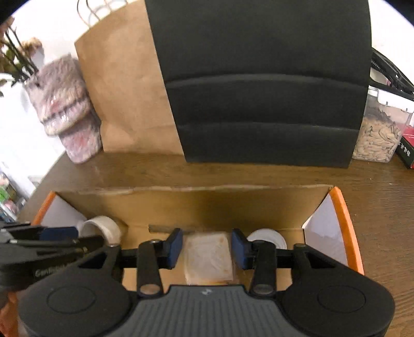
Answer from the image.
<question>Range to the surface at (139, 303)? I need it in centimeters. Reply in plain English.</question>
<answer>About 4.8 centimetres.</answer>
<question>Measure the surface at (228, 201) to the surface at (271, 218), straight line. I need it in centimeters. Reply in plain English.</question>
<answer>They're about 4.9 centimetres apart.</answer>
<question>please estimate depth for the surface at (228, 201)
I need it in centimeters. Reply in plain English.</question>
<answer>Its depth is about 16.7 centimetres.</answer>
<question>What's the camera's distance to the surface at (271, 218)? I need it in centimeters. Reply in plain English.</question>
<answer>17.7 centimetres or so.</answer>
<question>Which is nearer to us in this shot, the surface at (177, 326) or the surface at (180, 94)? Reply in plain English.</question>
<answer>That would be the surface at (177, 326).</answer>
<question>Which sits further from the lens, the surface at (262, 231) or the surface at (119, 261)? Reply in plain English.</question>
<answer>Farther: the surface at (262, 231)</answer>
